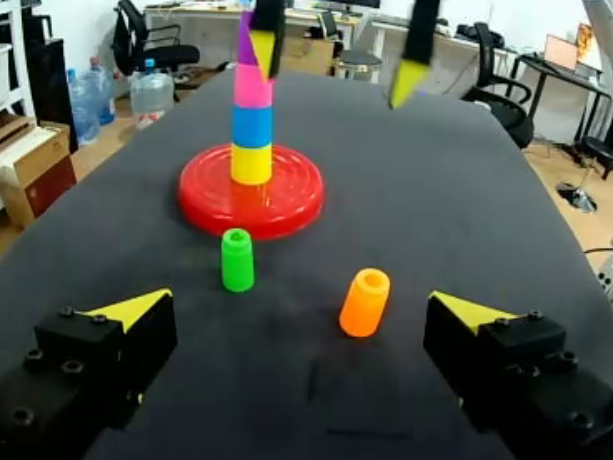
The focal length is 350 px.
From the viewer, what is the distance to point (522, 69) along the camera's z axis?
238.2 centimetres

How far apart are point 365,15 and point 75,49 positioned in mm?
2269

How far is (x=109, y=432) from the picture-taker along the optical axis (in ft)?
0.611

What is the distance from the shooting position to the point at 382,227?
396mm

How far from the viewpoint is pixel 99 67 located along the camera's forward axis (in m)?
2.068

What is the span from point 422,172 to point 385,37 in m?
2.534

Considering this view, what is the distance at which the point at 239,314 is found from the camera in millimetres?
289

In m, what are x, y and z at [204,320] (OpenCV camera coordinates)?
(-0.085, 0.078, 0.279)

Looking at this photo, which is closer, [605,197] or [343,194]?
[343,194]

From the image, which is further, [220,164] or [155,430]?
[220,164]

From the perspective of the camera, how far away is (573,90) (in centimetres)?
241.1

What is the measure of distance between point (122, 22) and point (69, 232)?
8.468 ft

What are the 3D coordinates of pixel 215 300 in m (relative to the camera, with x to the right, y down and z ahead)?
(-0.079, 0.063, 0.297)

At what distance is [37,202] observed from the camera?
1223 millimetres

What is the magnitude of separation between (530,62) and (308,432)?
283.8cm

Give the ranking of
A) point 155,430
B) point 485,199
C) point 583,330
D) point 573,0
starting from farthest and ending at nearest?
point 573,0
point 485,199
point 583,330
point 155,430

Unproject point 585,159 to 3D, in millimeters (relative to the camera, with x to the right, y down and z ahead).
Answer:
(2648, -547, 2510)

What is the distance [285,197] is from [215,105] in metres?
0.390

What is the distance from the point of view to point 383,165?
515 mm

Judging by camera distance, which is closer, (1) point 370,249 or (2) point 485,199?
(1) point 370,249

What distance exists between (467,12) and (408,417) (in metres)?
3.362

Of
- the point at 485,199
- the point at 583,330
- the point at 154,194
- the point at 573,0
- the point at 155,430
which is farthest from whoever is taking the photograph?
the point at 573,0

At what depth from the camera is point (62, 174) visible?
1.353 meters
